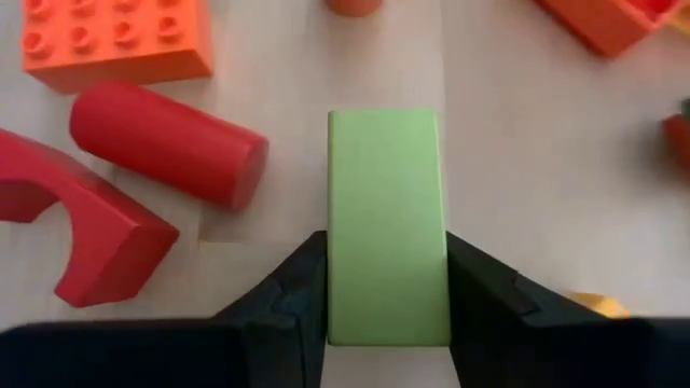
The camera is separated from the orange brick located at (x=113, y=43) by 0.127 m.
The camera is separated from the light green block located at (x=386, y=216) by 0.089 m.
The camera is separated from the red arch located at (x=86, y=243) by 0.103 m.
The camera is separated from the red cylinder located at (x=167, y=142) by 0.112 m.
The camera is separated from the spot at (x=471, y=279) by 0.077 m.
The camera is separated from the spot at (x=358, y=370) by 0.123 m.
